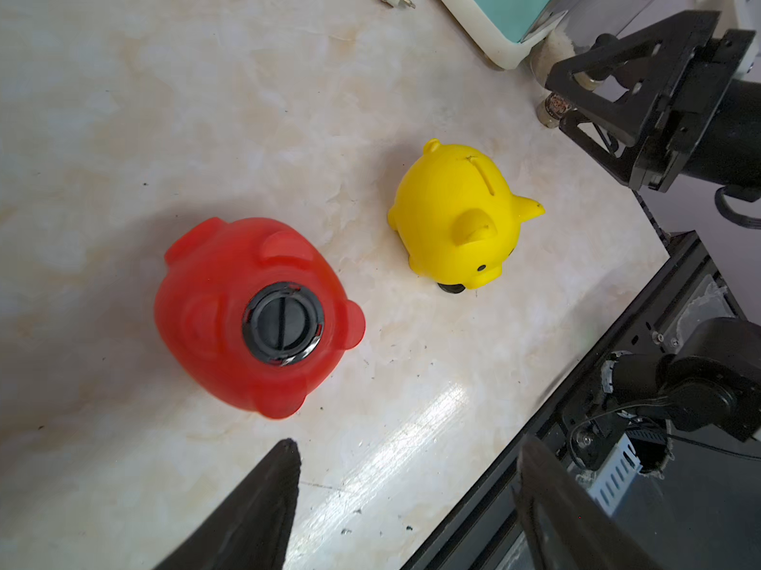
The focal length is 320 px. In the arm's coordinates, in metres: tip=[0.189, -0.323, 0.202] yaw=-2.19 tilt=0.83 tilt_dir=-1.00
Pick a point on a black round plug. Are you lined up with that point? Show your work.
Black round plug: at (283, 323)
Where the gripper would land, going straight down: (318, 408)
Gap right in the picture ~ -0.035 m
Gap up in the picture ~ 0.050 m
Picture right, in the arm's axes = (cos(yaw), sin(yaw)) = (cos(-2.19), sin(-2.19)) = (-0.580, -0.814)
Picture up, in the arm's axes = (-sin(yaw), cos(yaw)) = (0.814, -0.580)
Move = gap right * picture right + gap up * picture up = -0.035 * (-0.580, -0.814) + 0.050 * (0.814, -0.580) = (0.061, -0.001) m
Target = tip + move = (0.189, -0.323) + (0.061, -0.001) = (0.250, -0.324) m
Length of the move = sqrt(0.061**2 + (-0.001)**2) = 0.061 m
Lined up (within 0.02 m)? 0.061 >= 0.02, so no
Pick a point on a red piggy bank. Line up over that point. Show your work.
Red piggy bank: at (250, 319)
Where the gripper would land, going straight down: (318, 408)
Gap right in the picture ~ -0.051 m
Gap up in the picture ~ 0.051 m
Picture right, in the arm's axes = (cos(yaw), sin(yaw)) = (cos(-2.19), sin(-2.19)) = (-0.580, -0.814)
Picture up, in the arm's axes = (-sin(yaw), cos(yaw)) = (0.814, -0.580)
Move = gap right * picture right + gap up * picture up = -0.051 * (-0.580, -0.814) + 0.051 * (0.814, -0.580) = (0.071, 0.012) m
Target = tip + move = (0.189, -0.323) + (0.071, 0.012) = (0.260, -0.311) m
Length of the move = sqrt(0.071**2 + 0.012**2) = 0.072 m
Lined up already (within 0.02 m)? 0.072 >= 0.02, so no
